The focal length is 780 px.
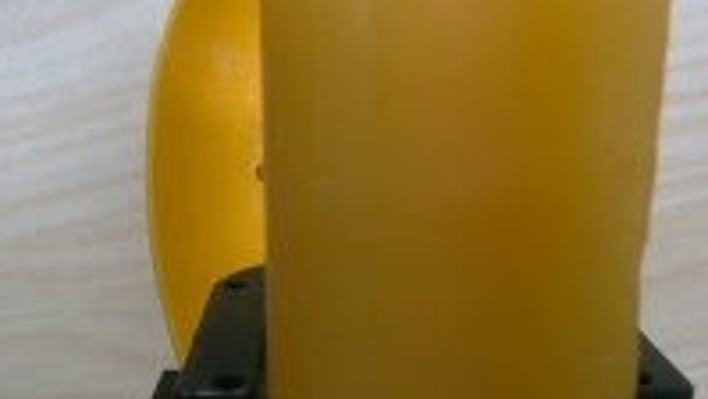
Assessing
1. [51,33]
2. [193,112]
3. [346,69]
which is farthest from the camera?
[51,33]

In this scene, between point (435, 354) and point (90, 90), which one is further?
point (90, 90)

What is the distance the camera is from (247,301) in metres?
0.105

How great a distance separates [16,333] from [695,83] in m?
0.196

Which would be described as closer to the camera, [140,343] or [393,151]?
[393,151]

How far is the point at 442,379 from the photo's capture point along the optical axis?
0.205ft

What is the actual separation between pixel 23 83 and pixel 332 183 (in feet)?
0.544

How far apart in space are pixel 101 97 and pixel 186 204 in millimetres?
50

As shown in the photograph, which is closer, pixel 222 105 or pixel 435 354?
pixel 435 354

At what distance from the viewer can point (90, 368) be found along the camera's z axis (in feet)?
0.672

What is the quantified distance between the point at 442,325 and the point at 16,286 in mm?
172

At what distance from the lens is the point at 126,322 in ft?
0.675

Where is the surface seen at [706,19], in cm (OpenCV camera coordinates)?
(9.5, -4.8, 21.6)

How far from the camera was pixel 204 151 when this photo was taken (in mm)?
176

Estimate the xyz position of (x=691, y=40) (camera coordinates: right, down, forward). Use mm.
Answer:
(91, -42, 215)

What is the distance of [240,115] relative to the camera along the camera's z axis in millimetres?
181

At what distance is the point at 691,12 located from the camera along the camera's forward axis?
21.5 centimetres

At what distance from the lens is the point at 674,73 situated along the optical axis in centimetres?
21.5

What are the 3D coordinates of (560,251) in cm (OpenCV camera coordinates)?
(1.6, 0.4, 6.2)

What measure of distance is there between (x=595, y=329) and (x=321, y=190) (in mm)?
26

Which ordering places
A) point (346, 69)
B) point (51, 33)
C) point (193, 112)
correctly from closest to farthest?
point (346, 69), point (193, 112), point (51, 33)

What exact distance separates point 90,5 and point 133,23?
12 mm

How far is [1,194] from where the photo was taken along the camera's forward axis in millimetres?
201
